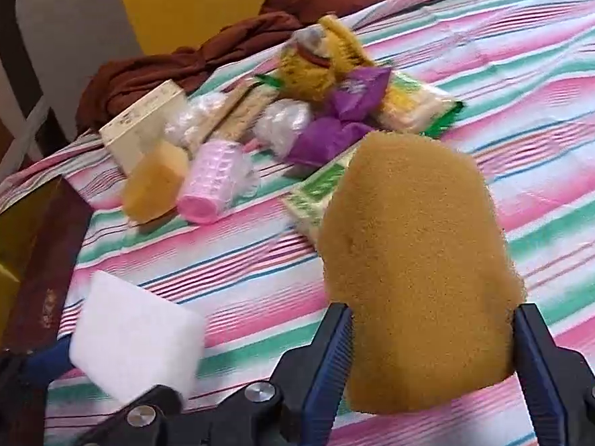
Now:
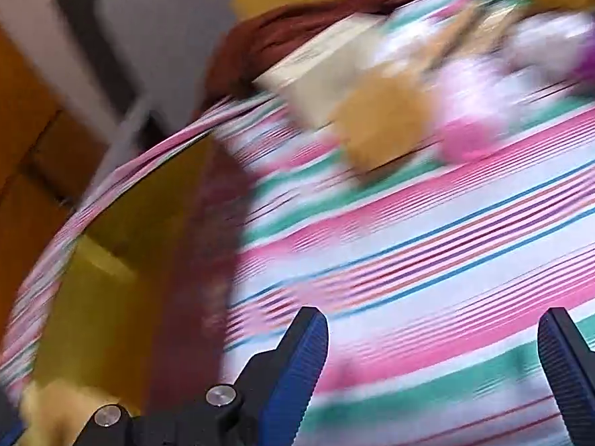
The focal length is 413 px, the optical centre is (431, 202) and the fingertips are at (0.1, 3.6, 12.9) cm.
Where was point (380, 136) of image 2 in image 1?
[140, 204]
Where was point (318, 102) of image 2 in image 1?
[129, 159]
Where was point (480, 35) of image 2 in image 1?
[240, 114]
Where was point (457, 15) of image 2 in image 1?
[234, 91]
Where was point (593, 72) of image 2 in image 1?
[297, 159]
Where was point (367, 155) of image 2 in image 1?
[135, 214]
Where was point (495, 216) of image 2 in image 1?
[199, 271]
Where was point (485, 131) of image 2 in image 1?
[207, 205]
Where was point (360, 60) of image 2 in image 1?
[165, 124]
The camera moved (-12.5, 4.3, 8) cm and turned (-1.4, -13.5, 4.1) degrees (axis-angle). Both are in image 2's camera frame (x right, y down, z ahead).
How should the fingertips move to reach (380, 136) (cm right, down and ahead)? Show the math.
Match in image 1: (140, 204)
Lens distortion: too large to triangulate
Depth by eye ≈ 23.1 cm
Right of the camera = (x − centre x) × depth / focal length = (380 − 431) × 23.1 / 413 = -2.9 cm
Down from the camera = (y − centre y) × depth / focal length = (136 − 202) × 23.1 / 413 = -3.7 cm
Offset = (right, down, depth) − fingertips = (-2.9, -3.7, 23.1) − (0.1, 3.6, 12.9) = (-3.0, -7.3, 10.2) cm
Is that point where the fingertips would close? no
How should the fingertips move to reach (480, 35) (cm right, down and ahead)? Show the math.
Match in image 1: (240, 114)
Lens distortion: too large to triangulate
Depth by eye ≈ 27.3 cm
Right of the camera ≈ 3.5 cm
Down from the camera ≈ -11.8 cm
Offset = (right, down, depth) − fingertips = (3.5, -11.8, 27.3) − (0.1, 3.6, 12.9) = (3.4, -15.4, 14.4) cm
Is that point where the fingertips would close? no
